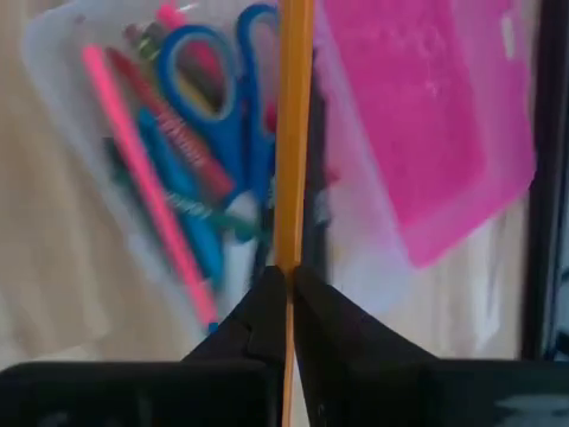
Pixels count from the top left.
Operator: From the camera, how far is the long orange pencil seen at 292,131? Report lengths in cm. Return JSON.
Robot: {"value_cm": 9.3}
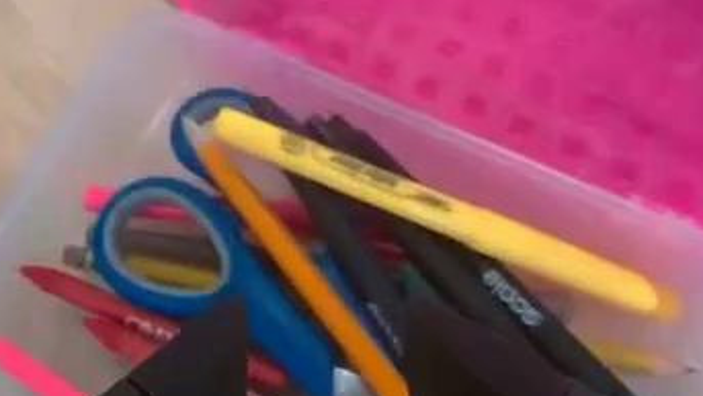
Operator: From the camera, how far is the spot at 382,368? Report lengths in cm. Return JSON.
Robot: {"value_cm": 17.7}
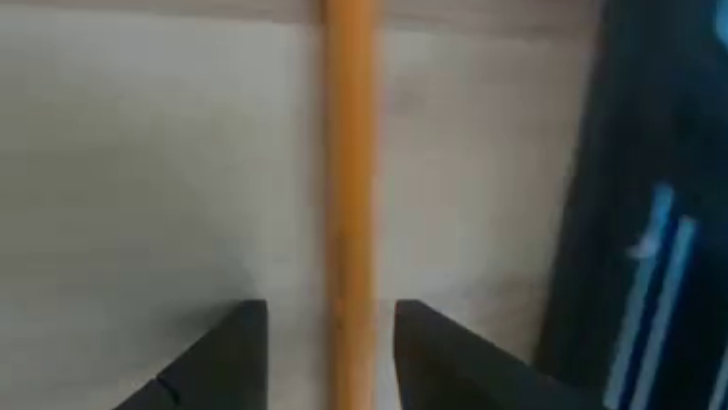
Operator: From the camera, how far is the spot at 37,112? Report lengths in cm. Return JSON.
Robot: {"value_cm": 8.1}
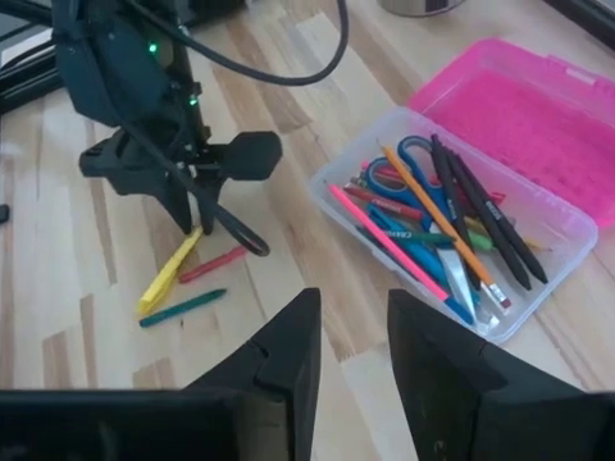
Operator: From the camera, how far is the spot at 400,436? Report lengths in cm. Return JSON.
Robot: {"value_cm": 30.8}
